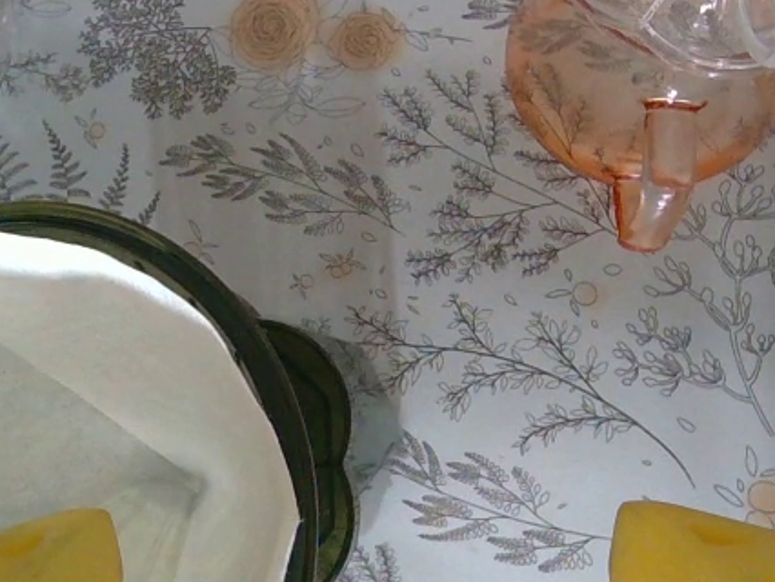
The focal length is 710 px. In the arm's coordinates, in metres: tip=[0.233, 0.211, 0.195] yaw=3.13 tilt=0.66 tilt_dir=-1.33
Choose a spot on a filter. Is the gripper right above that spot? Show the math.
Filter: at (8, 361)
Going straight down, the gripper lands at: (450, 454)
Offset right in the image ≈ -0.077 m
Offset up in the image ≈ 0.028 m
Image right, in the arm's axes = (cos(yaw), sin(yaw)) = (cos(3.13), sin(3.13)) = (-1.000, 0.012)
Image up, in the arm's axes = (-sin(yaw), cos(yaw)) = (-0.012, -1.000)
Move = offset right * image right + offset up * image up = -0.077 * (-1.000, 0.012) + 0.028 * (-0.012, -1.000) = (0.077, -0.029) m
Goal = tip + move = (0.233, 0.211) + (0.077, -0.029) = (0.310, 0.182) m
Length of the move = sqrt(0.077^2 + (-0.029)^2) = 0.082 m
Lined up (within 0.02 m)? 0.082 >= 0.02, so no
